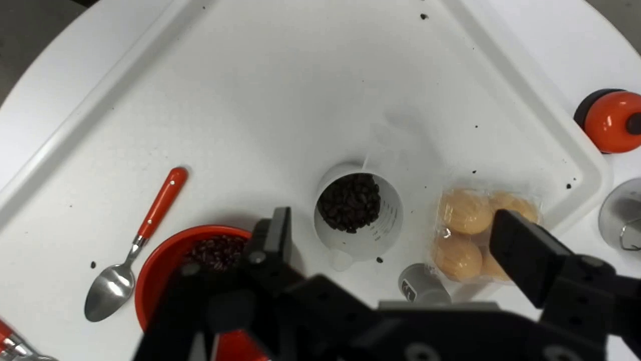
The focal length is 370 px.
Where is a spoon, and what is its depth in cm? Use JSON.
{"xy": [114, 282], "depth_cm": 41.4}
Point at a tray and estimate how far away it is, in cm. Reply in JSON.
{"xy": [246, 96], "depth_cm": 38.3}
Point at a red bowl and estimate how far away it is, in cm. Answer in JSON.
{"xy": [237, 346], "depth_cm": 41.4}
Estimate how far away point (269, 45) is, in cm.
37.5
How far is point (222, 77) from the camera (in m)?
0.38
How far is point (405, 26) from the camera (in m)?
0.38
